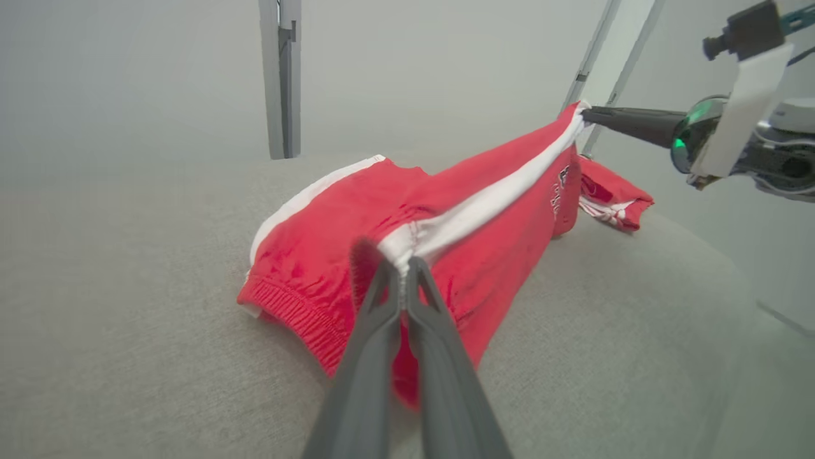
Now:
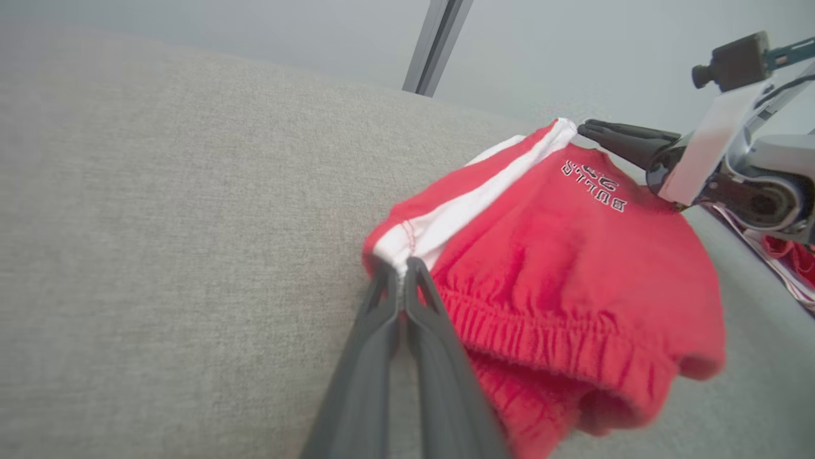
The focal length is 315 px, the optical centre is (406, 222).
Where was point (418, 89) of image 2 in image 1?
[285, 154]
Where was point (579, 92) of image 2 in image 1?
[420, 111]
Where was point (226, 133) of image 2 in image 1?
[74, 260]
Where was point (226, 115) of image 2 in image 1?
[73, 247]
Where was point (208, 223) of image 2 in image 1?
[66, 325]
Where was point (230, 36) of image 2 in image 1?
[86, 170]
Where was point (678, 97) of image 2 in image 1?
[500, 87]
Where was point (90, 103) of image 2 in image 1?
out of view
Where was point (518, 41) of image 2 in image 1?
[349, 91]
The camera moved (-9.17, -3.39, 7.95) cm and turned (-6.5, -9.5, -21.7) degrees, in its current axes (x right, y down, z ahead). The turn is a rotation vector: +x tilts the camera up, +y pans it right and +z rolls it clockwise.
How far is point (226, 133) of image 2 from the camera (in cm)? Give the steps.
Same point in image 1: (74, 260)
Lens distortion: too large to triangulate
Estimated depth: about 16.7 cm
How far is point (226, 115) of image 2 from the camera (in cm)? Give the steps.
Same point in image 1: (73, 247)
Lens distortion: too large to triangulate
Estimated depth: about 17.9 cm
